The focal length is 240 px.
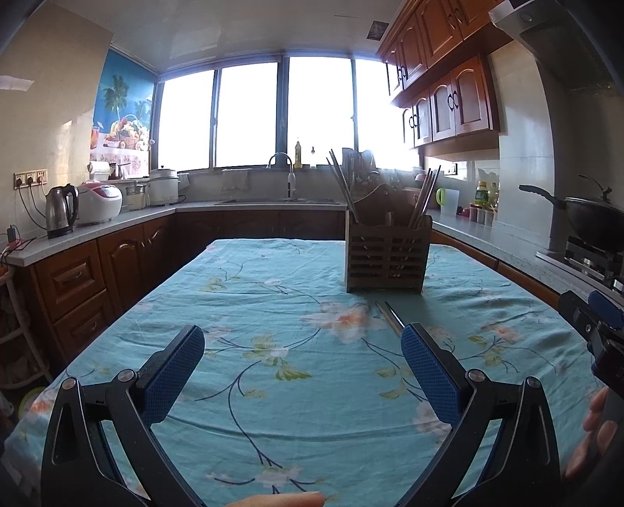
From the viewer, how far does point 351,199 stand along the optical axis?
378mm

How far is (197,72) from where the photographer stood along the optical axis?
67.69 inches

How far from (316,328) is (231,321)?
112mm

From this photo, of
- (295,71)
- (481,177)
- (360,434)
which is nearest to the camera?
(360,434)

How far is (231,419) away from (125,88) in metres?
2.429

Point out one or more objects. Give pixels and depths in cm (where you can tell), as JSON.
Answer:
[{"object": "wooden slatted utensil holder", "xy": [387, 254], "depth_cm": 37.8}, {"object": "sink tap", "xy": [292, 176], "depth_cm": 173.2}, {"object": "kettle", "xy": [60, 210]}, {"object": "teal flowered cloth", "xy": [272, 312], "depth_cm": 33.4}]

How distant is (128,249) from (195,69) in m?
1.986

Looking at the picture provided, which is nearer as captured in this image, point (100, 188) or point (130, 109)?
point (100, 188)

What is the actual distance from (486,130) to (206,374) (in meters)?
1.280

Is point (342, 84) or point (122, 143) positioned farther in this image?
point (342, 84)

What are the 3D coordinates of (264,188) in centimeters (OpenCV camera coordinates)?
(-29.2, -54.1, 188.0)

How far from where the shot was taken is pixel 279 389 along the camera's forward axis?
19.5 centimetres

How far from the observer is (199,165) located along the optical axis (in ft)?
6.640

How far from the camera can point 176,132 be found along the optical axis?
1.934 meters

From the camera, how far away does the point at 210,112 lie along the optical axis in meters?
1.884

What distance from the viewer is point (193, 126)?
192.0 centimetres

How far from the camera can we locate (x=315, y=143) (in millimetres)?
1946

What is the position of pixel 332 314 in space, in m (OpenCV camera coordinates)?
(0.045, 0.081, 0.330)
